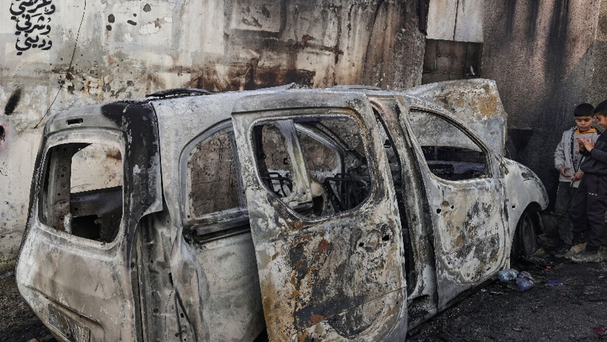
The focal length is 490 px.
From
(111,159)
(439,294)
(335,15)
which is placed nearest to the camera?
(439,294)

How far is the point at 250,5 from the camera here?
5.75 meters

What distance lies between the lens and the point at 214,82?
562 cm

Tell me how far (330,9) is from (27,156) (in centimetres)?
392

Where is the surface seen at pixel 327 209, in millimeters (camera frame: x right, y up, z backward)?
(170, -271, -3468)

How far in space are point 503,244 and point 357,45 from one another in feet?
11.7

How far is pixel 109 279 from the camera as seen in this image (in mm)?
2258

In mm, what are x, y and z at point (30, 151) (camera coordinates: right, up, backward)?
(-2669, 189, -4786)

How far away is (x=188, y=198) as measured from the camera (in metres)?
2.26

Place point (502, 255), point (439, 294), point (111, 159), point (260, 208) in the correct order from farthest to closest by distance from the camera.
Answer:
point (111, 159)
point (502, 255)
point (439, 294)
point (260, 208)

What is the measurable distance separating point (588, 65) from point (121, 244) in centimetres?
587

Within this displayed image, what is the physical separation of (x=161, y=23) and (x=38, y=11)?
1168 millimetres

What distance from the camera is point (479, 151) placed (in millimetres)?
4080

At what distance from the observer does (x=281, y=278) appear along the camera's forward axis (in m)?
2.36

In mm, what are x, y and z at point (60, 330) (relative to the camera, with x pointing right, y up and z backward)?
(-1290, -846, -2604)

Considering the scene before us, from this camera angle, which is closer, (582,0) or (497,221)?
(497,221)

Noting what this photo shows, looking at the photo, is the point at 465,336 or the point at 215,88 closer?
the point at 465,336

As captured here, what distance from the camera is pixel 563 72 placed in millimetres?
6200

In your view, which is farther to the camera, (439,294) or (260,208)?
(439,294)

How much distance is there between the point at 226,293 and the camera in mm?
2313

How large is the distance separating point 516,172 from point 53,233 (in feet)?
11.6

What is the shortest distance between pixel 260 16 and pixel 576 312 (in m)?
4.42

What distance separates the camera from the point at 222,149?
5.26 meters
